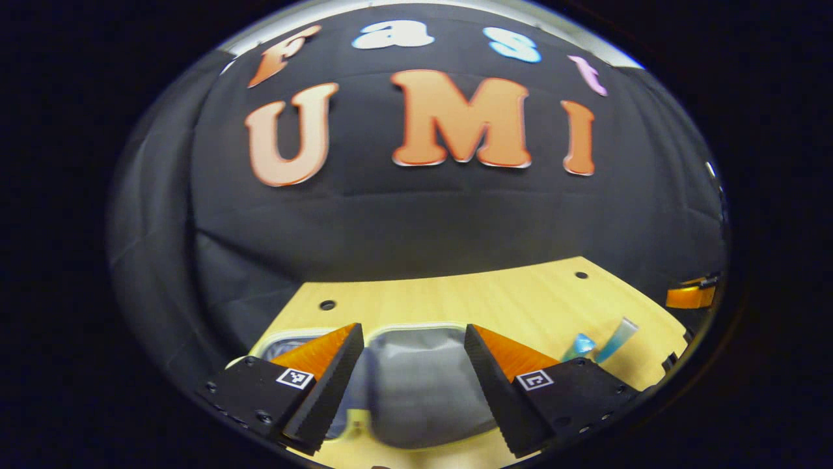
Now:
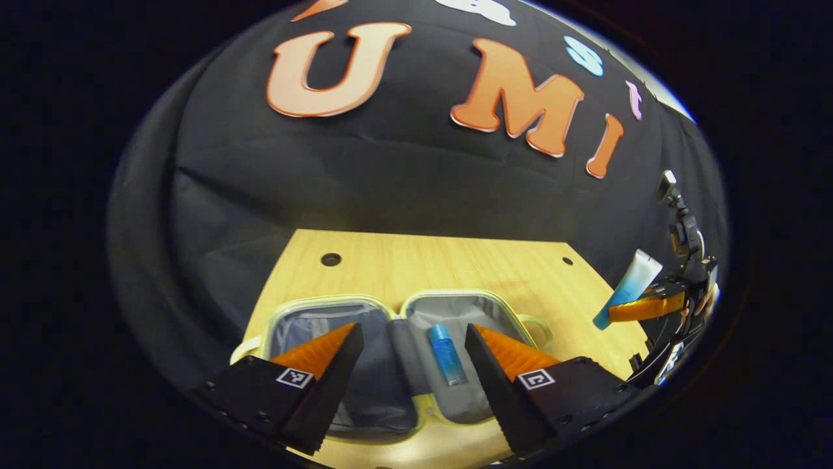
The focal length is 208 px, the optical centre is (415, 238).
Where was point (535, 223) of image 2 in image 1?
[532, 241]
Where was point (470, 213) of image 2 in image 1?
[458, 245]
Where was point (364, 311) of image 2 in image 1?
hidden
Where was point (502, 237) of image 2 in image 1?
[501, 262]
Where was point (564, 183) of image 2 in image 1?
[548, 192]
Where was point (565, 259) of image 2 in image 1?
[578, 274]
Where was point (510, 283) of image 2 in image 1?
[507, 304]
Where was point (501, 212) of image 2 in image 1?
[489, 238]
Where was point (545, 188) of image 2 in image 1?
[526, 205]
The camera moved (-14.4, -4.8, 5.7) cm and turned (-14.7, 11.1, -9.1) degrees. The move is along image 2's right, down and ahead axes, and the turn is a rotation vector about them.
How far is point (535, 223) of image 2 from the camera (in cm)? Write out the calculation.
Same point in image 1: (532, 241)
Lens distortion: too large to triangulate
Depth: about 65.5 cm
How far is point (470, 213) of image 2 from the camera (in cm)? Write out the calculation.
Same point in image 1: (458, 245)
Lens distortion: small
Corrected for the turn = (458, 245) rotated by (14.7, -11.1, 9.1) degrees = (420, 195)
Parallax in x = 420 - 470 = -50 px
Pixels from centre = 420 - 415 = 5 px
Depth = (focal length * move right - pixels from centre * move ahead) / parallax = (208 * (-14.4) - 5 * 5.7) / (-50) = (-2995.2 - 28.5) / (-50) = -3023.7 / (-50) = 60.5 cm
